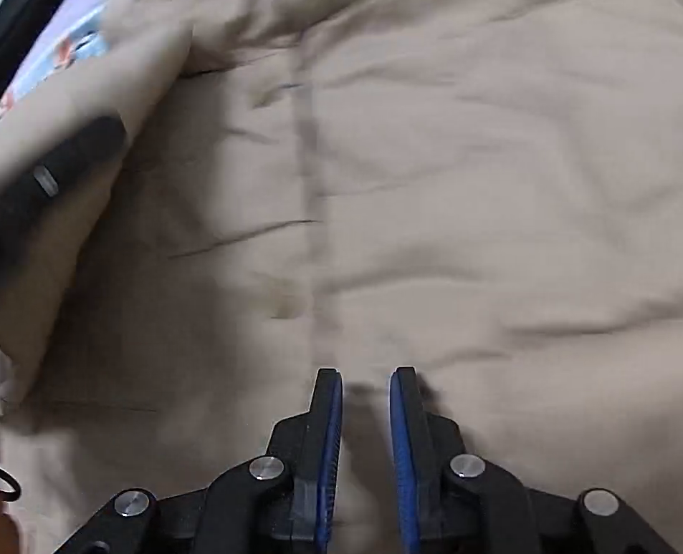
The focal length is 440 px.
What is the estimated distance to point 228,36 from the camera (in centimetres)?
18.5

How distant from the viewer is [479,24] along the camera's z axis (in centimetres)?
14.7

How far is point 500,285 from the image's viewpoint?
4.62 inches

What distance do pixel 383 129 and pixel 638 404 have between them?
11.9cm

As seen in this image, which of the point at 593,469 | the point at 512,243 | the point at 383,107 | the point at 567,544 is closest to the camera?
the point at 567,544

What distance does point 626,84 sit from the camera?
113 millimetres

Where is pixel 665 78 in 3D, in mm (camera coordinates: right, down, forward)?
(105, -65, 105)

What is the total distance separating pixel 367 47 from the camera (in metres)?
0.165

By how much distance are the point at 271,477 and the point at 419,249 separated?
8.0 centimetres

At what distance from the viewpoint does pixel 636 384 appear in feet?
0.302

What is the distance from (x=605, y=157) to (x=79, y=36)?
16.03 inches

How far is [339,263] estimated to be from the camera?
0.459 feet

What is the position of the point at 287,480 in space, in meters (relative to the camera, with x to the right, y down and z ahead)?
(-0.010, 0.038, 0.077)

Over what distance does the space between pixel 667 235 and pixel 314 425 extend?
105mm

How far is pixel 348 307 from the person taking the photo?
0.443ft

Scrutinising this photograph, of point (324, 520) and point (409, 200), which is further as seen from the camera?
point (409, 200)

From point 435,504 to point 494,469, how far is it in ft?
0.045

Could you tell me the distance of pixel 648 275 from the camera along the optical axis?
0.321 feet

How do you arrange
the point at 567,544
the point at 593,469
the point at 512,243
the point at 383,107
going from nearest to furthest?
1. the point at 567,544
2. the point at 593,469
3. the point at 512,243
4. the point at 383,107

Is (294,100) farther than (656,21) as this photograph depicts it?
Yes

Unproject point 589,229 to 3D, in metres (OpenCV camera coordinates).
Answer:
(0.070, -0.013, 0.110)

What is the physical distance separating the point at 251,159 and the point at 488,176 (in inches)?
3.60
